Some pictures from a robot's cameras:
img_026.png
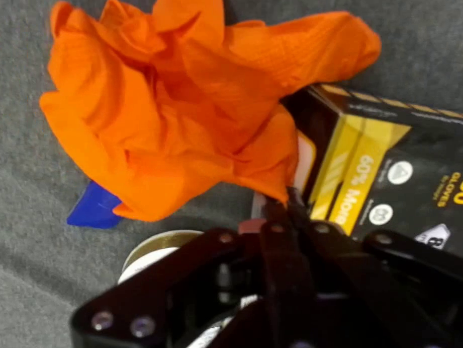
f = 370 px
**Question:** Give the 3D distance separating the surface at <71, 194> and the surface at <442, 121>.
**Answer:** 8.8 inches

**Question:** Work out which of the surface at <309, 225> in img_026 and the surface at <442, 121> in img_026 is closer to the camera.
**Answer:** the surface at <309, 225> in img_026

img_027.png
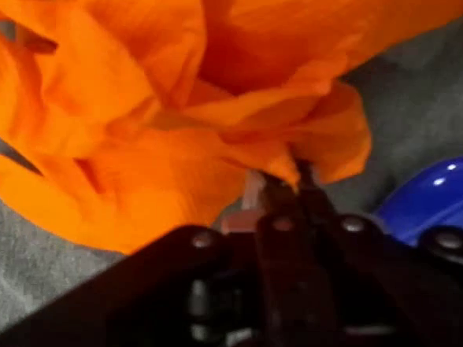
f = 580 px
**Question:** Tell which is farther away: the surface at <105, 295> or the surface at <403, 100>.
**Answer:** the surface at <403, 100>

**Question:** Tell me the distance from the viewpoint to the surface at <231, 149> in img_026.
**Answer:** 6.5 inches

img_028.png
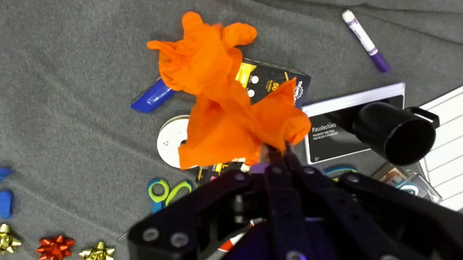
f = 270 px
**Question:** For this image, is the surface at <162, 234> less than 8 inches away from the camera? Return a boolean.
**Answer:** true

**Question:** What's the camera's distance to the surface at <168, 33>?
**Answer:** 16.6 inches

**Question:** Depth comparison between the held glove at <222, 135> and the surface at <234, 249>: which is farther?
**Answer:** the held glove at <222, 135>

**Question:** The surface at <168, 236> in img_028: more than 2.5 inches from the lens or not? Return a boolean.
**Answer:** true

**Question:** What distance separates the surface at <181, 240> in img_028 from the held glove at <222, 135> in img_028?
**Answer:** 3.4 inches

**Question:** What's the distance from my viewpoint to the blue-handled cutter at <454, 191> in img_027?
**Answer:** 7.2 inches

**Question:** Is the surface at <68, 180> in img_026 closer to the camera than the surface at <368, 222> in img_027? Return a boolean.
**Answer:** false

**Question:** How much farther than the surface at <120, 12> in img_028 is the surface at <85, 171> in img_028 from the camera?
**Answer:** 3.8 inches

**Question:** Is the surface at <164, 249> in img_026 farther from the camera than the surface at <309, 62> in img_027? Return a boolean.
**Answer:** true

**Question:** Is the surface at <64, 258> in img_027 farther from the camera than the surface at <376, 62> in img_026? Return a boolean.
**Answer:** true

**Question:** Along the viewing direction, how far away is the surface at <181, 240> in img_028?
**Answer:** 3.4 inches

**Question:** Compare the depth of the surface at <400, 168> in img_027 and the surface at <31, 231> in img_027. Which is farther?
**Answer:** the surface at <31, 231> in img_027

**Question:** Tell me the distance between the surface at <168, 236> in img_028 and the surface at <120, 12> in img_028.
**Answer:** 16.3 inches

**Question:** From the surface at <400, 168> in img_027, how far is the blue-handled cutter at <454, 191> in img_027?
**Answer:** 0.7 inches

